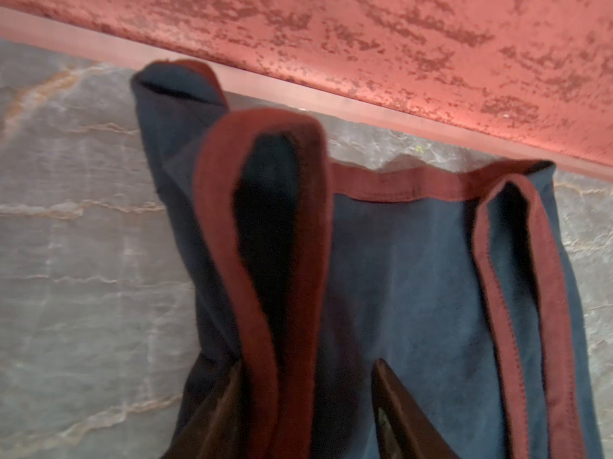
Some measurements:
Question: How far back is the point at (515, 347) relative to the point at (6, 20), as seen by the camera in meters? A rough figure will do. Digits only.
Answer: 0.03

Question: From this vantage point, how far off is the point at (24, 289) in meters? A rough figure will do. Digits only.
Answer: 0.09

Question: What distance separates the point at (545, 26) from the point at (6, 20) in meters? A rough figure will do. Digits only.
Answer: 0.24

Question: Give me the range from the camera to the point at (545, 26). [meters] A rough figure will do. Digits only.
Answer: 0.12

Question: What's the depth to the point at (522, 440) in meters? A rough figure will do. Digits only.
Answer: 0.13

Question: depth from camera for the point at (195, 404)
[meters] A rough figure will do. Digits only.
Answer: 0.09

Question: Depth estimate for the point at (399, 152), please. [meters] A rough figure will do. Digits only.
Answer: 0.15

